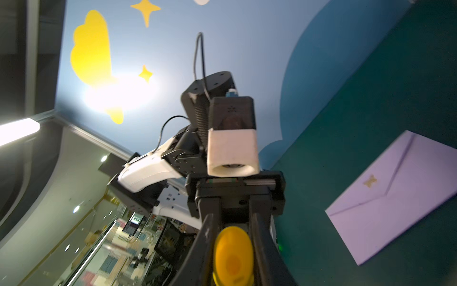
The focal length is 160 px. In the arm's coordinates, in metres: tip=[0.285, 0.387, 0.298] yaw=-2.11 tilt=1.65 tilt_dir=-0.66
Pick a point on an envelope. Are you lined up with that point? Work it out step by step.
Envelope: at (408, 182)
Spot straight below the gripper: below the image
Error right in the image ≈ 0.097 m
Error up in the image ≈ 0.154 m
Image right, in the arm's axes = (cos(yaw), sin(yaw)) = (cos(-2.11), sin(-2.11)) = (-0.513, -0.858)
Image up, in the arm's axes = (-sin(yaw), cos(yaw)) = (0.858, -0.513)
Move = error right × image right + error up × image up = 0.097 × (-0.513, -0.858) + 0.154 × (0.858, -0.513) = (0.082, -0.162) m
Goal = tip + move = (0.285, 0.387) + (0.082, -0.162) = (0.367, 0.225) m
Length of the move = √(0.082² + (-0.162)²) = 0.182 m
Lined up (within 0.02 m)? 0.182 ≥ 0.02, so no
